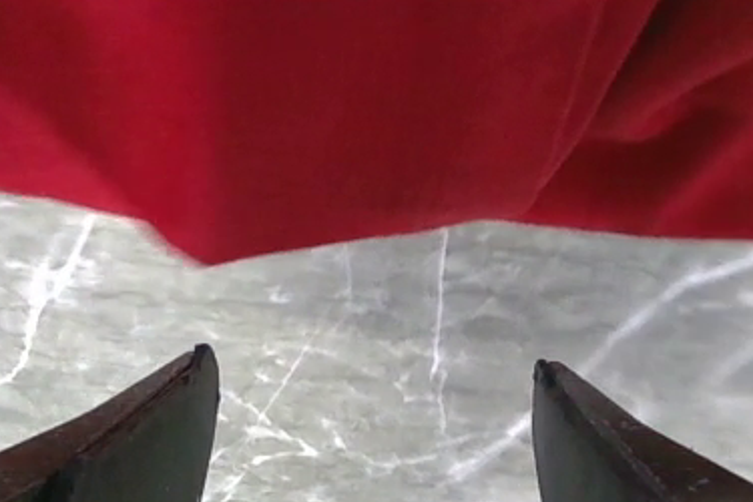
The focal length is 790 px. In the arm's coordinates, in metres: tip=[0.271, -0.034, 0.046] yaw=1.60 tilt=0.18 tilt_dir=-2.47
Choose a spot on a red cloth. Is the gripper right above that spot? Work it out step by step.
Red cloth: at (254, 23)
Spot straight below the gripper: (401, 234)
Error right in the image ≈ -0.019 m
Error up in the image ≈ 0.063 m
Image right, in the arm's axes = (cos(yaw), sin(yaw)) = (cos(1.60), sin(1.60)) = (-0.029, 1.000)
Image up, in the arm's axes = (-sin(yaw), cos(yaw)) = (-1.000, -0.029)
Move = error right × image right + error up × image up = -0.019 × (-0.029, 1.000) + 0.063 × (-1.000, -0.029) = (-0.062, -0.021) m
Target = tip + move = (0.271, -0.034) + (-0.062, -0.021) = (0.209, -0.055) m
Distance to move = √((-0.062)² + (-0.021)²) = 0.065 m
Lined up (within 0.02 m)? 0.065 ≥ 0.02, so no
